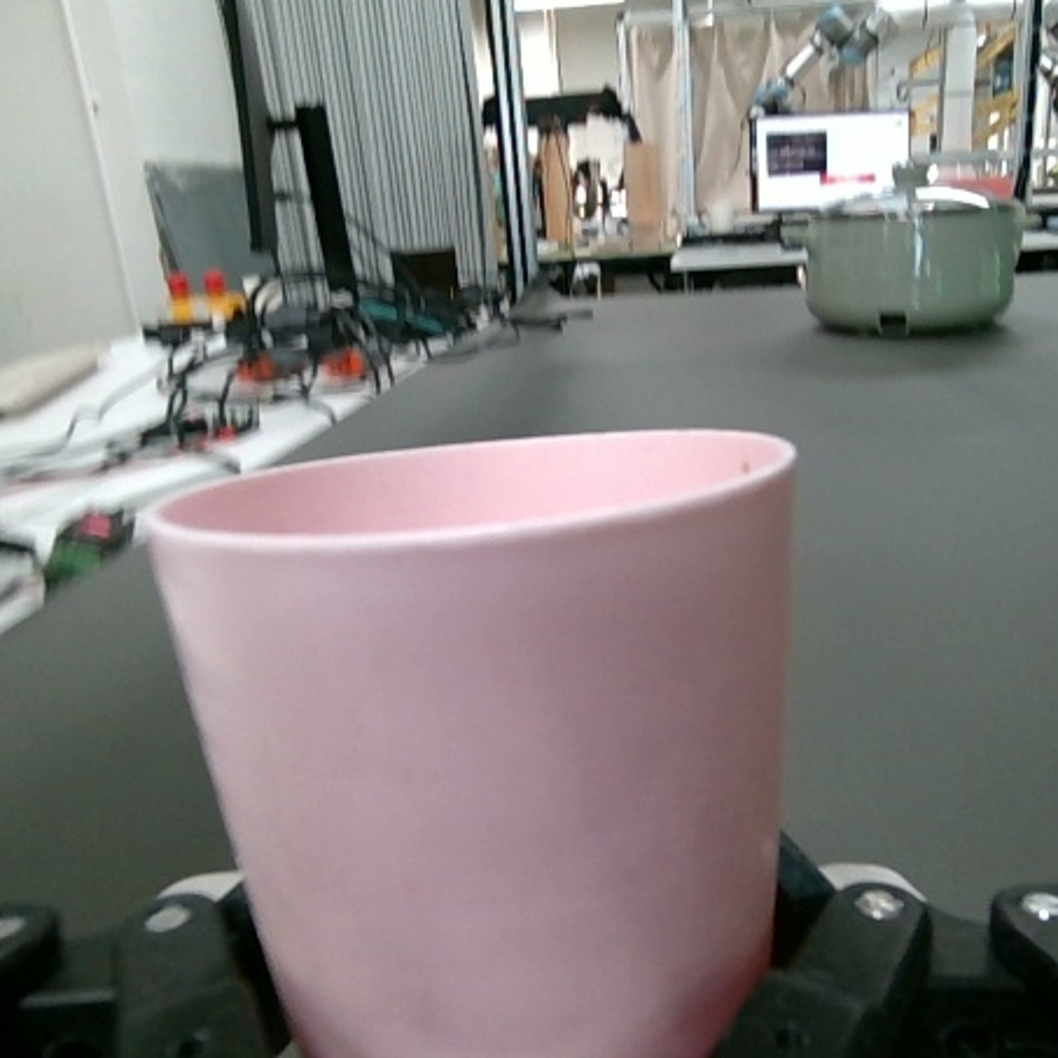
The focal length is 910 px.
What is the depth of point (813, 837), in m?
0.25
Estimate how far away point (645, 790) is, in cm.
10.1
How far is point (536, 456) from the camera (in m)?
0.17
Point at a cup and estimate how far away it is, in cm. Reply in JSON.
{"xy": [498, 732], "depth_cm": 9.4}
